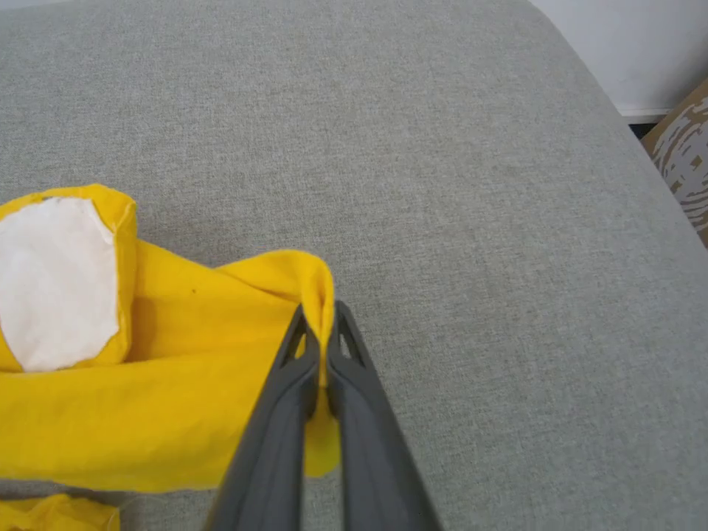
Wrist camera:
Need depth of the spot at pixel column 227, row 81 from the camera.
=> 9.1in
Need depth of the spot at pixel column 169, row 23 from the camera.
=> 10.2in
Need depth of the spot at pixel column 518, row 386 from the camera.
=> 7.0in
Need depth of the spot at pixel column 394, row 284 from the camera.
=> 7.3in
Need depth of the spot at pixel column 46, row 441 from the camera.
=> 4.0in
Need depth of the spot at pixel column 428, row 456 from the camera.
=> 6.3in
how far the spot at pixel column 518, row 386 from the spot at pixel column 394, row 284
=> 2.9in
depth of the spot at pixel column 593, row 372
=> 7.4in
